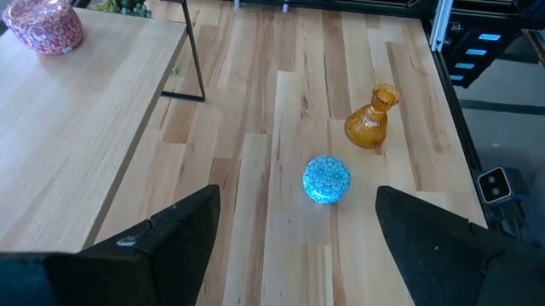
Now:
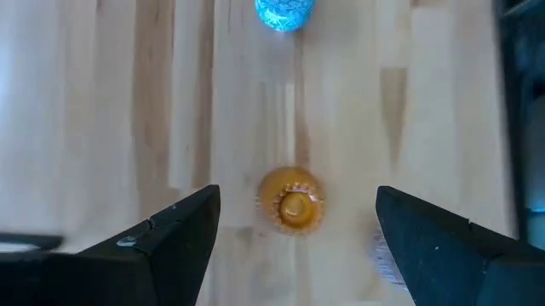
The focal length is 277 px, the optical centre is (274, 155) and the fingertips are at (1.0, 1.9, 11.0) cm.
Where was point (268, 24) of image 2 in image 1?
[312, 198]
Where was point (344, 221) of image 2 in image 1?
out of view
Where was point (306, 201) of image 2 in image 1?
out of view
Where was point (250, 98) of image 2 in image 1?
[295, 255]
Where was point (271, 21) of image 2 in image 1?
[315, 197]
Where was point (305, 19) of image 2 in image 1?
[341, 198]
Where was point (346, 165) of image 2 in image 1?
out of view
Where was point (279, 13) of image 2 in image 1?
[324, 193]
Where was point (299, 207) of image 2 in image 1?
out of view
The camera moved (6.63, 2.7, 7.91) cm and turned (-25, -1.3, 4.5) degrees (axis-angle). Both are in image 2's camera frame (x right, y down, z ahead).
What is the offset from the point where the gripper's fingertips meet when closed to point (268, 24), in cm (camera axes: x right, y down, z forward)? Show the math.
Match in image 1: (312, 198)
Lens distortion: small
With the camera's turn undone = (312, 198) rotated by (25, 1.3, -4.5) degrees = (318, 71)
Parallax in x = 318 - 268 = 50 px
Pixels from centre = 318 - 274 = 44 px
Depth = (focal length × move right - pixels from centre × move ahead) / parallax = (277 × 6.63 - 44 × 7.91) / 50 = (1836.51 - 348.04) / 50 = 1488.47 / 50 = 29.8 cm
Right of the camera ≈ -0.6 cm
Down from the camera ≈ -14.3 cm
From the fingertips = (right, down, depth) - fingertips = (-0.6, -14.3, 29.8) - (1.0, 1.9, 11.0) = (-1.6, -16.2, 18.8) cm
Between the fingers? no
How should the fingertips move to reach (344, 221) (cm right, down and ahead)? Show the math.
Match in image 1: out of view, so can't triangulate
Estimated depth ≈ 29.4 cm
Right of the camera = (x - centre x) × depth / focal length = (344 - 274) × 29.4 / 277 = 7.4 cm
Down from the camera = (y - centre y) × depth / focal length = (221 - 155) × 29.4 / 277 = 7.0 cm
From the fingertips = (right, down, depth) - fingertips = (7.4, 7.0, 29.4) - (1.0, 1.9, 11.0) = (6.4, 5.1, 18.4) cm
Between the fingers? no
